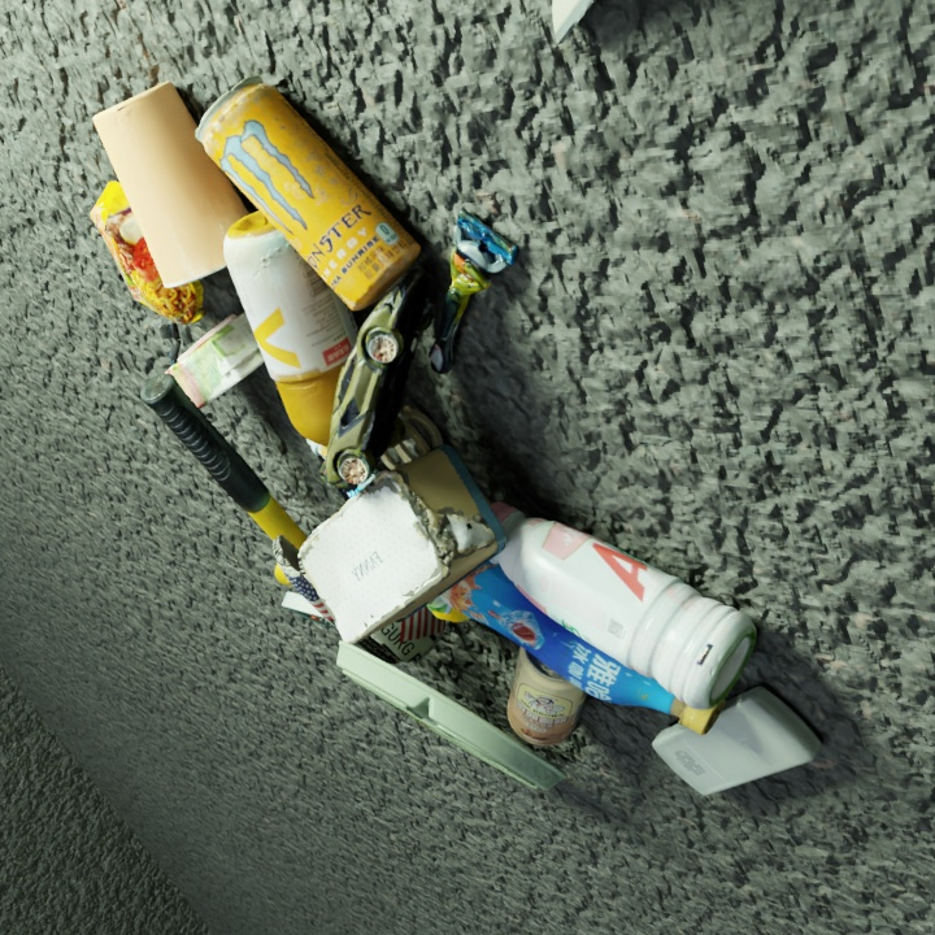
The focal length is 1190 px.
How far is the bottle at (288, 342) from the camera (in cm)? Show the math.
Edges: (229, 228), (328, 442)
Actual size ≈ 16.1 cm
Apparent size = sqrt((328 - 229)^2 + (442 - 228)^2) = 236 px
Depth = focal length * actual size / apparent size = 1190 * 16.1 / 236 = 81.2 cm
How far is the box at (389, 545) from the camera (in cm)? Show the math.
Edges: (315, 589), (481, 493)
Actual size ≈ 13.6 cm
Apparent size = sqrt((481 - 315)^2 + (589 - 493)^2) = 192 px
Depth = focal length * actual size / apparent size = 1190 * 13.6 / 192 = 84.3 cm
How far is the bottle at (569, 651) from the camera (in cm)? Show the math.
Edges: (456, 584), (713, 723)
Actual size ≈ 20.6 cm
Apparent size = sqrt((713 - 456)^2 + (723 - 584)^2) = 292 px
Depth = focal length * actual size / apparent size = 1190 * 20.6 / 292 = 84.0 cm
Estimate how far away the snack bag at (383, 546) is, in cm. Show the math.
Edges: (317, 592), (429, 525)
Actual size ≈ 10.3 cm
Apparent size = sqrt((429 - 317)^2 + (592 - 525)^2) = 131 px
Depth = focal length * actual size / apparent size = 1190 * 10.3 / 131 = 93.6 cm
